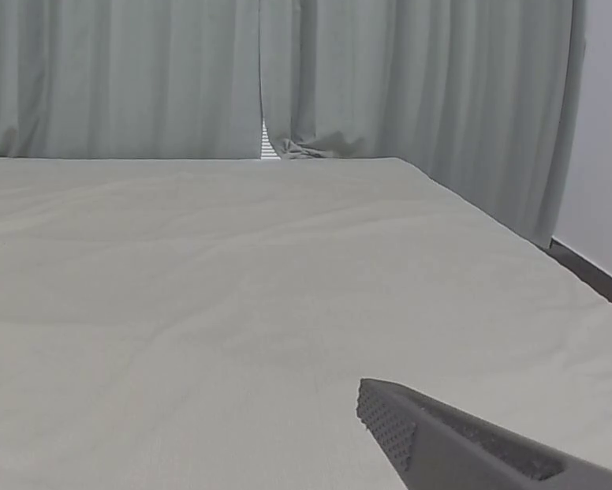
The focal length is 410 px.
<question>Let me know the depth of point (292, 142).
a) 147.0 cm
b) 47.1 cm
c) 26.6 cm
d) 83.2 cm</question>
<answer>a</answer>
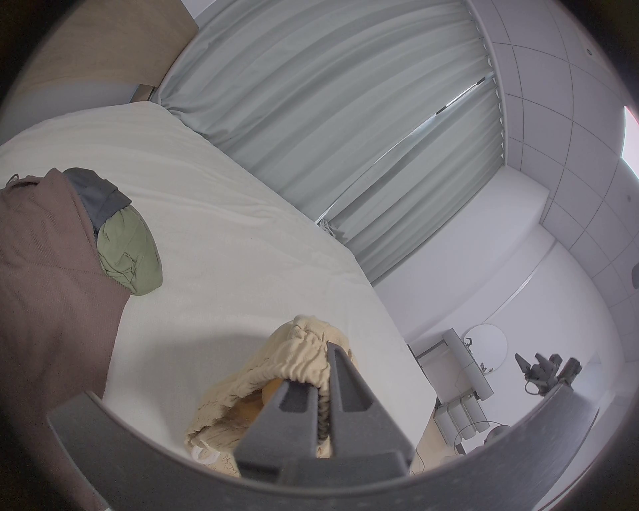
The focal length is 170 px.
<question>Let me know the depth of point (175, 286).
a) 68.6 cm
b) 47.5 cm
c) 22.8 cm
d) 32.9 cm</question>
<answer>c</answer>
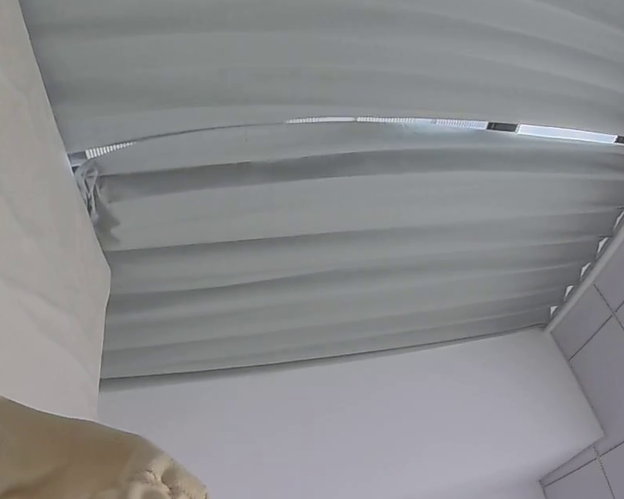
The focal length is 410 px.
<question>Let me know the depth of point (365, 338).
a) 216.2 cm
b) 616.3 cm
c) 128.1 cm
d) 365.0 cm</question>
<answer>a</answer>
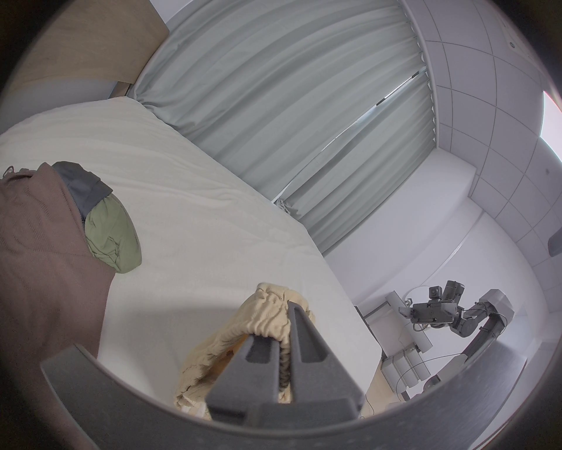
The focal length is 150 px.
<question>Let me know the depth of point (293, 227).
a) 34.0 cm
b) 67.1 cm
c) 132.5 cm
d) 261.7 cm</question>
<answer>c</answer>
